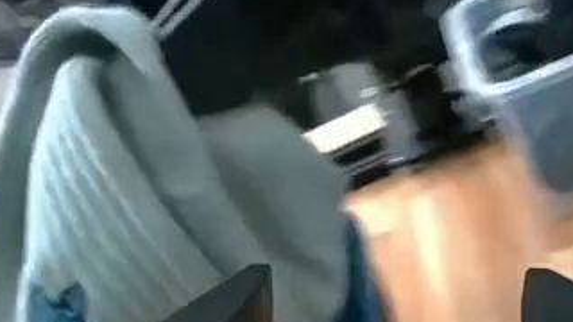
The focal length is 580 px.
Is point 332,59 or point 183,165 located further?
point 332,59

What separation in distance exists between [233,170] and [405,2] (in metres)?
0.072

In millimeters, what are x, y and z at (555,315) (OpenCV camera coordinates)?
(43, 25, 87)

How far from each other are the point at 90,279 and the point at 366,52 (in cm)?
10.1

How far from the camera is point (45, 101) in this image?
0.147 meters

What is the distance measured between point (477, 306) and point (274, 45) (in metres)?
0.349

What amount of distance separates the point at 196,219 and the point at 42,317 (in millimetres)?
43

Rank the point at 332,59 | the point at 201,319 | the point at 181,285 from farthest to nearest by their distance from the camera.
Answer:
the point at 332,59 > the point at 181,285 > the point at 201,319

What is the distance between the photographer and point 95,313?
13.6 cm

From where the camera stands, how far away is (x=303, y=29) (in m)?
0.175

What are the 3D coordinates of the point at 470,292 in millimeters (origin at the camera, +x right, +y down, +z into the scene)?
(152, 109, 461)

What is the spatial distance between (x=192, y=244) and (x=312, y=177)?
0.039 metres

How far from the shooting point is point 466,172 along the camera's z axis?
591 millimetres

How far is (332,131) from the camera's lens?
786 millimetres

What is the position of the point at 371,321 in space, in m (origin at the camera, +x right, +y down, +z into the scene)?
(0.050, 0.094, 0.332)

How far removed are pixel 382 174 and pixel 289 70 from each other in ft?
1.657

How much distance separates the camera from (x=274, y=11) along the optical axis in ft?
0.559

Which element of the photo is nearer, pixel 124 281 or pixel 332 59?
pixel 124 281

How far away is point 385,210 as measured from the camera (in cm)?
61.3

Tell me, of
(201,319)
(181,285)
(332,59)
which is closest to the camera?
(201,319)

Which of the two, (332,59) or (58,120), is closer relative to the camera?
(58,120)

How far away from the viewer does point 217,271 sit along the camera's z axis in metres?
0.138

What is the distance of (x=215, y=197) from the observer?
0.140 m
